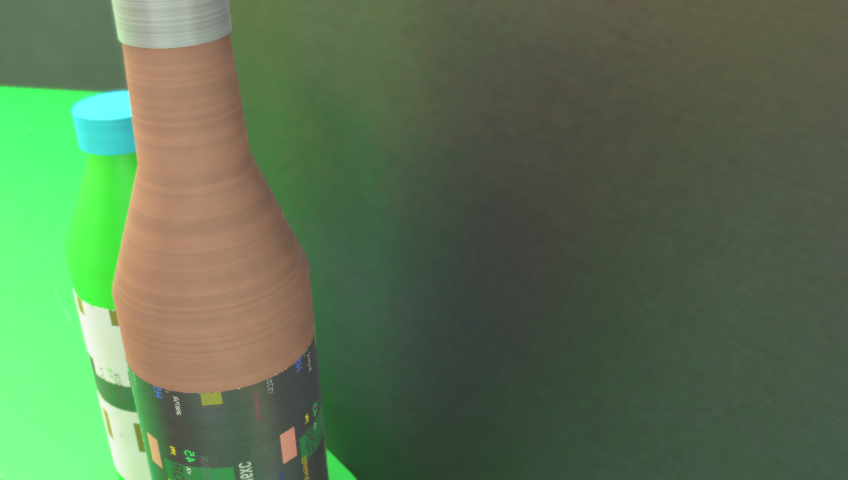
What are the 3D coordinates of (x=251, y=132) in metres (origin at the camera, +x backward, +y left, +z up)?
(-0.376, 0.071, 0.045)

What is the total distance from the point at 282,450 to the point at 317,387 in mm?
24

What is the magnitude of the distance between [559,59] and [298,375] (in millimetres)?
129

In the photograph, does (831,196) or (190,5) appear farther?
(190,5)

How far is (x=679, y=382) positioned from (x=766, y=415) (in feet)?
0.077

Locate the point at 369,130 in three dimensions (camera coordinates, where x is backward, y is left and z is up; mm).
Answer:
(-298, 18, 36)

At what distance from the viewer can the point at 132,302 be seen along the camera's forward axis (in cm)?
26.1

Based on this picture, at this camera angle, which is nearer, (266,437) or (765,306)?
(765,306)

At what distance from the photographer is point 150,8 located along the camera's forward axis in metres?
0.228

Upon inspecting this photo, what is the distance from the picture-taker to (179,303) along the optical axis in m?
0.255

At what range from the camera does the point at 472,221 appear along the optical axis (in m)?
0.266

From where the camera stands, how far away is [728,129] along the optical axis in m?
0.184

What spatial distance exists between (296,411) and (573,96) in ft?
0.446

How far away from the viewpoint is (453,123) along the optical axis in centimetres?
25.9

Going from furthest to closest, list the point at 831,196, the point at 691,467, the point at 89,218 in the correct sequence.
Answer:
1. the point at 89,218
2. the point at 691,467
3. the point at 831,196

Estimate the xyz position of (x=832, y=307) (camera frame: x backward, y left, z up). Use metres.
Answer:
(-0.177, -0.079, -0.013)

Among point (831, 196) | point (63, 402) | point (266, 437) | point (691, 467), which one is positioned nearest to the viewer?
point (831, 196)

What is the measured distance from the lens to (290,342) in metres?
0.275

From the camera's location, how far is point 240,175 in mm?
257

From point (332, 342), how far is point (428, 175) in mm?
120

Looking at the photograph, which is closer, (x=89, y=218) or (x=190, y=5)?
(x=190, y=5)

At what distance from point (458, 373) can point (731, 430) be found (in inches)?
4.28

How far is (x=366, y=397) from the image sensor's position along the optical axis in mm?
363
